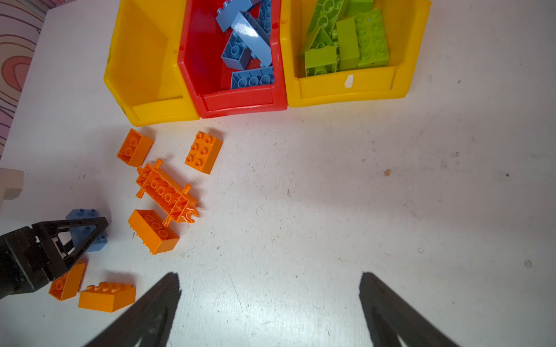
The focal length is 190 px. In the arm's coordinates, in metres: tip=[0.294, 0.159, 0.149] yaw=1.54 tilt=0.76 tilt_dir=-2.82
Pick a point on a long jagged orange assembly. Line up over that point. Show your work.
Long jagged orange assembly: pixel (172, 198)
Spot straight below the gripper: (302, 249)
Offset right in the image ≈ -0.167 m
Offset up in the image ≈ 0.059 m
Image right, in the arm's axes = (cos(yaw), sin(yaw)) = (cos(1.54), sin(1.54)) = (0.031, 1.000)
Image up, in the arm's axes = (-sin(yaw), cos(yaw)) = (-1.000, 0.031)
Move = offset right * image right + offset up * image up = -0.167 * (0.031, 1.000) + 0.059 * (-1.000, 0.031) = (-0.064, -0.165) m
Goal = tip + move = (0.294, 0.159) + (-0.064, -0.165) = (0.230, -0.006) m
Distance to move = sqrt((-0.064)^2 + (-0.165)^2) = 0.177 m
Lined up before the move (within 0.02 m)? 0.177 >= 0.02, so no
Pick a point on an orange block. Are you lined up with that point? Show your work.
Orange block: pixel (137, 143)
Spot straight below the gripper: (302, 249)
Offset right in the image ≈ -0.240 m
Offset up in the image ≈ 0.141 m
Image right, in the arm's axes = (cos(yaw), sin(yaw)) = (cos(1.54), sin(1.54)) = (0.031, 1.000)
Image up, in the arm's axes = (-sin(yaw), cos(yaw)) = (-1.000, 0.031)
Move = offset right * image right + offset up * image up = -0.240 * (0.031, 1.000) + 0.141 * (-1.000, 0.031) = (-0.148, -0.236) m
Goal = tip + move = (0.294, 0.159) + (-0.148, -0.236) = (0.146, -0.077) m
Distance to move = sqrt((-0.148)^2 + (-0.236)^2) = 0.279 m
Lined up (within 0.02 m)? 0.279 >= 0.02, so no
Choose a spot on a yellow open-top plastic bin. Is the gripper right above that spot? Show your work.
Yellow open-top plastic bin: pixel (385, 82)
Spot straight below the gripper: (302, 249)
Offset right in the image ≈ 0.094 m
Offset up in the image ≈ 0.153 m
Image right, in the arm's axes = (cos(yaw), sin(yaw)) = (cos(1.54), sin(1.54)) = (0.031, 1.000)
Image up, in the arm's axes = (-sin(yaw), cos(yaw)) = (-1.000, 0.031)
Move = offset right * image right + offset up * image up = 0.094 * (0.031, 1.000) + 0.153 * (-1.000, 0.031) = (-0.150, 0.099) m
Goal = tip + move = (0.294, 0.159) + (-0.150, 0.099) = (0.144, 0.258) m
Distance to move = sqrt((-0.150)^2 + 0.099^2) = 0.180 m
Lined up (within 0.02 m)? 0.180 >= 0.02, so no
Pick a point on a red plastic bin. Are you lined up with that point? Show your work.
Red plastic bin: pixel (207, 75)
Spot straight below the gripper: (302, 249)
Offset right in the image ≈ -0.111 m
Offset up in the image ≈ 0.210 m
Image right, in the arm's axes = (cos(yaw), sin(yaw)) = (cos(1.54), sin(1.54)) = (0.031, 1.000)
Image up, in the arm's axes = (-sin(yaw), cos(yaw)) = (-1.000, 0.031)
Move = offset right * image right + offset up * image up = -0.111 * (0.031, 1.000) + 0.210 * (-1.000, 0.031) = (-0.213, -0.104) m
Goal = tip + move = (0.294, 0.159) + (-0.213, -0.104) = (0.081, 0.055) m
Distance to move = sqrt((-0.213)^2 + (-0.104)^2) = 0.237 m
Lined up (within 0.02 m)? 0.237 >= 0.02, so no
